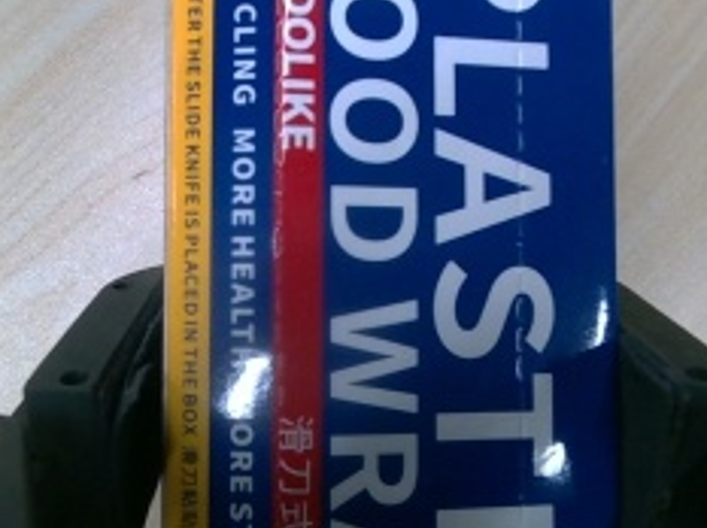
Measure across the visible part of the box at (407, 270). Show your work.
True size ≈ 4.4 cm
Edges: (168, 270), (614, 270)
Size in pixels = 614 - 168 = 446 px
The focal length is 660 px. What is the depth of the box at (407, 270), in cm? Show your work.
Distance = focal length * true size / size in pixels = 660 * 4.4 / 446 = 6.5 cm
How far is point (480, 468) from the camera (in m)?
0.064
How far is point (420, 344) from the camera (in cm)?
6.2
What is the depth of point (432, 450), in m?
0.062
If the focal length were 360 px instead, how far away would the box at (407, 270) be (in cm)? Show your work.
Distance = focal length * true size / size in pixels = 360 * 4.4 / 446 = 3.6 cm
